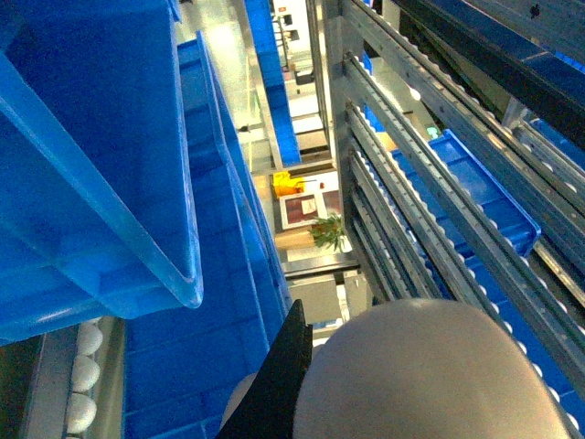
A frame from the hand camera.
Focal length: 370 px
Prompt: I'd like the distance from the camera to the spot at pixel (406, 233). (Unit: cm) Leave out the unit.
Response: 92.7

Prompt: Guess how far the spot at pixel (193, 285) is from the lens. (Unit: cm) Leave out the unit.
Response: 17.4

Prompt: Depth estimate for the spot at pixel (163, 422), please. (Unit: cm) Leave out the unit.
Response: 35.4

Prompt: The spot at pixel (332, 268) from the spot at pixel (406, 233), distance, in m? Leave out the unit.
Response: 0.477

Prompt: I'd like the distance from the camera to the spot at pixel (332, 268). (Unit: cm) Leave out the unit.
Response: 135.9

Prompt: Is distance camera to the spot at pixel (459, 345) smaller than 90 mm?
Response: yes

